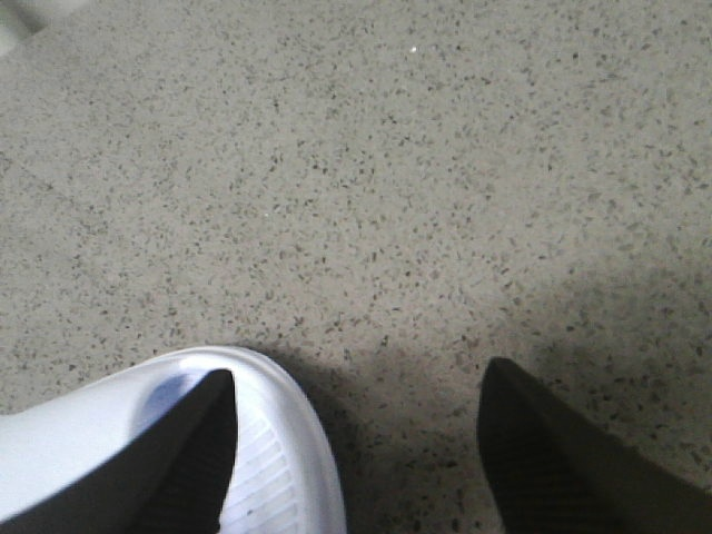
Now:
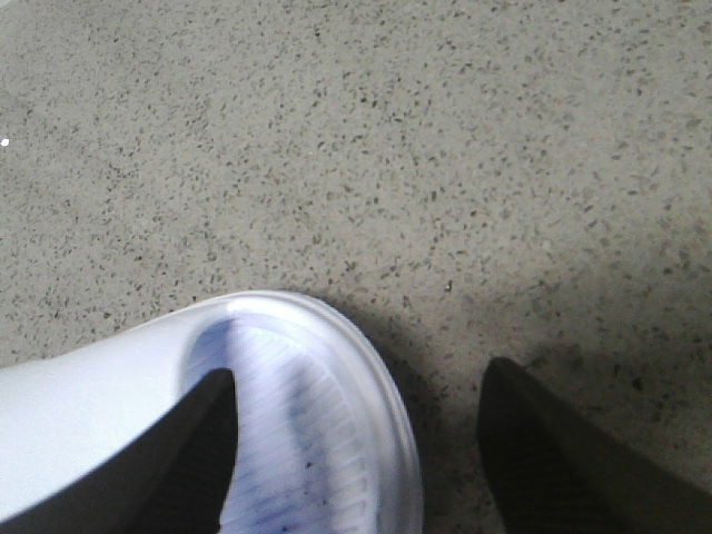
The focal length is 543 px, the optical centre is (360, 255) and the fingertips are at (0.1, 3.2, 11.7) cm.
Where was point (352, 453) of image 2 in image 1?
[287, 500]
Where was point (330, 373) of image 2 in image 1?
[271, 426]
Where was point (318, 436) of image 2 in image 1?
[258, 485]
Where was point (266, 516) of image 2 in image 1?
out of view
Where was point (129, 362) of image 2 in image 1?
[86, 418]
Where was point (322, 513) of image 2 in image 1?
out of view
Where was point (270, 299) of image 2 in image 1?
[219, 356]
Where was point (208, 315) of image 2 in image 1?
[162, 371]
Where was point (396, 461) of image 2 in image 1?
[325, 507]
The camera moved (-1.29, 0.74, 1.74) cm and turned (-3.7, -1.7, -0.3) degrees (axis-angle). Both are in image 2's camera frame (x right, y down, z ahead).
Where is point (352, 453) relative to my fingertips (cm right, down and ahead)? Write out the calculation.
Match in image 1: (287, 500)
Lens distortion: small
With the camera's turn undone = (287, 500) rotated by (3.7, 1.7, 0.3) degrees = (304, 458)
Shift in x = 304 - 352 = -48 px
Pixels from centre = 304 - 360 = -56 px
Depth = (focal length · move right - pixels from centre · move ahead) / shift = (543 · (-1.29) - (-56) · 1.74) / (-48) = (-700.47 - (-97.44)) / (-48) = -603.03 / (-48) = 12.6 cm
Right of the camera = (x - centre x) · depth / focal length = (352 - 360) · 12.6 / 543 = -0.2 cm
Down from the camera = (y - centre y) · depth / focal length = (453 - 255) · 12.6 / 543 = 4.6 cm
From the fingertips = (right, down, depth) - fingertips = (-0.2, 4.6, 12.6) - (0.1, 3.2, 11.7) = (-0.3, 1.4, 0.9) cm
Would the fingertips close on that exact spot? maybe
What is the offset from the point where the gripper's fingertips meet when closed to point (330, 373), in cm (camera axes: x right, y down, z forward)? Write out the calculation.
Match in image 1: (271, 426)
Lens distortion: small
With the camera's turn undone = (271, 426) rotated by (3.7, 1.7, 0.3) degrees = (288, 387)
Shift in x = 288 - 330 = -42 px
Pixels from centre = 288 - 360 = -72 px
Depth = (focal length · move right - pixels from centre · move ahead) / shift = (543 · (-1.29) - (-72) · 1.74) / (-42) = (-700.47 - (-125.28)) / (-42) = -575.19 / (-42) = 13.7 cm
Right of the camera = (x - centre x) · depth / focal length = (330 - 360) · 13.7 / 543 = -0.8 cm
Down from the camera = (y - centre y) · depth / focal length = (373 - 255) · 13.7 / 543 = 3.0 cm
From the fingertips = (right, down, depth) - fingertips = (-0.8, 3.0, 13.7) - (0.1, 3.2, 11.7) = (-0.9, -0.2, 2.0) cm
Would the fingertips close on that exact spot? no
